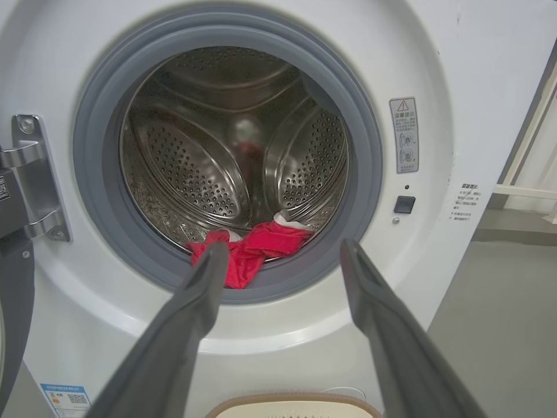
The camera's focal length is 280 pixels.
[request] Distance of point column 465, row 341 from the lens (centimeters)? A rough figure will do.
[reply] Point column 465, row 341 sits about 77 cm away.
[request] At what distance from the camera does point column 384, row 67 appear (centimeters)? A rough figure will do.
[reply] Depth: 28 cm.
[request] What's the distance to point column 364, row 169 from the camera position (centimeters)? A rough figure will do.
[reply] Roughly 32 cm from the viewpoint.
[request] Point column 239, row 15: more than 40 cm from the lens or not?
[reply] nope
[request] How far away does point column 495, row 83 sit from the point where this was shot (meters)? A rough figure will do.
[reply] 0.28 m from the camera.
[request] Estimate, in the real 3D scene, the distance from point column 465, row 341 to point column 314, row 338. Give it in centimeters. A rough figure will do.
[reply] I'd say 62 cm.
